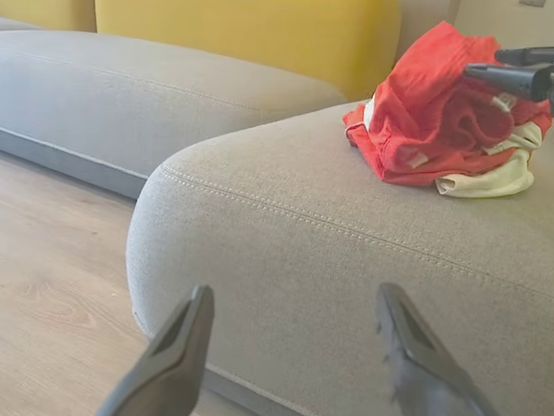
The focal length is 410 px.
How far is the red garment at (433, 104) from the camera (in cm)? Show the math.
Actual size ≈ 14.7 cm
Edge pixels: (398, 62), (489, 169)
Size in pixels = sqrt((489 - 398)^2 + (169 - 62)^2) = 140 px
Depth = focal length * actual size / size in pixels = 410 * 14.7 / 140 = 43.0 cm
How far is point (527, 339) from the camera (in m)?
0.343
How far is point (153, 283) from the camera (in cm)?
49.6
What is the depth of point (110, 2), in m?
1.552
